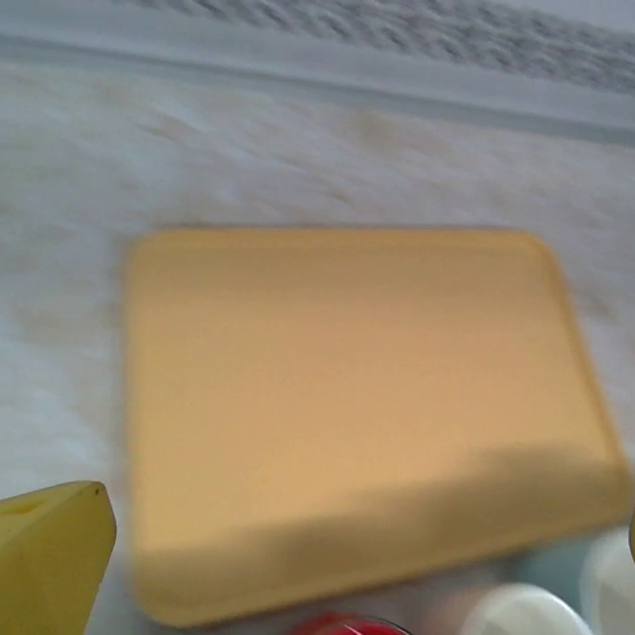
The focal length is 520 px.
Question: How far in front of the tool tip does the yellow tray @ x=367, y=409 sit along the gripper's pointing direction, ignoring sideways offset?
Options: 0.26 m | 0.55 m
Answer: 0.26 m

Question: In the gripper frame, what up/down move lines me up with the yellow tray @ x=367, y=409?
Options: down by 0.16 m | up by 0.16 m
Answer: down by 0.16 m

